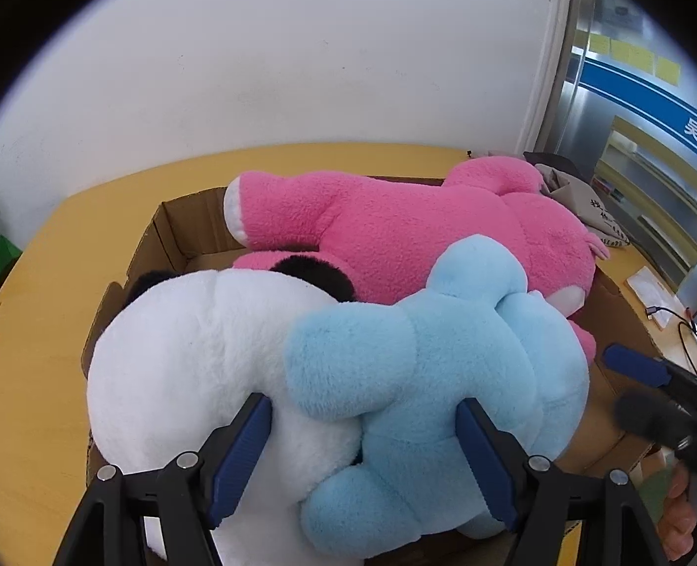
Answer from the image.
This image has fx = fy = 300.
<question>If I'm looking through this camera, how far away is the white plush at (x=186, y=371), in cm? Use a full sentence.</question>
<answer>Measured from the camera, the white plush at (x=186, y=371) is 10.0 cm away.</answer>
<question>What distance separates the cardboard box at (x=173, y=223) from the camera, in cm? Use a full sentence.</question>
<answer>From the viewpoint of this photo, the cardboard box at (x=173, y=223) is 27.5 cm away.</answer>
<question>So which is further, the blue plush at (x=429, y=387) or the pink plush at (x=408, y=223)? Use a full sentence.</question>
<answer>When the blue plush at (x=429, y=387) and the pink plush at (x=408, y=223) are compared by camera distance, the farther is the pink plush.</answer>
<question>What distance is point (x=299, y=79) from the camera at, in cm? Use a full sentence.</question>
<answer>Measured from the camera, point (x=299, y=79) is 55.5 cm away.</answer>
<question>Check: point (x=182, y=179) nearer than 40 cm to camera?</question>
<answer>no</answer>
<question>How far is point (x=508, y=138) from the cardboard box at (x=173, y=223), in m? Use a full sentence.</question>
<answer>distance from point (x=508, y=138) to the cardboard box at (x=173, y=223) is roughly 0.897 m</answer>
